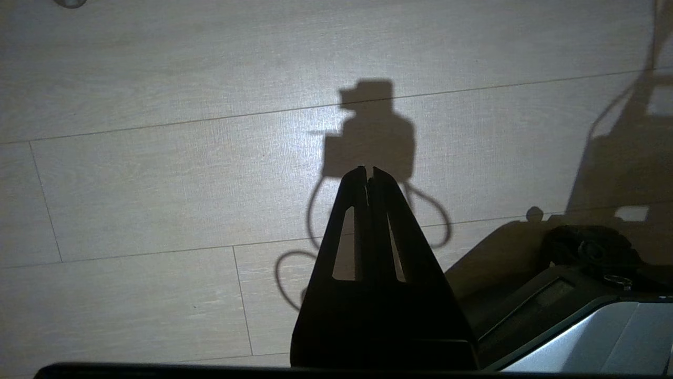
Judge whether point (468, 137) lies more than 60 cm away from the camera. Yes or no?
no
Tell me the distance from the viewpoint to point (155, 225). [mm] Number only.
538
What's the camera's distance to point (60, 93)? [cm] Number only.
50.5
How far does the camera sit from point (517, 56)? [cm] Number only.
48.1
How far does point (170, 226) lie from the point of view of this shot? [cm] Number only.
53.7
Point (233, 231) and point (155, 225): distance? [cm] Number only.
12.3
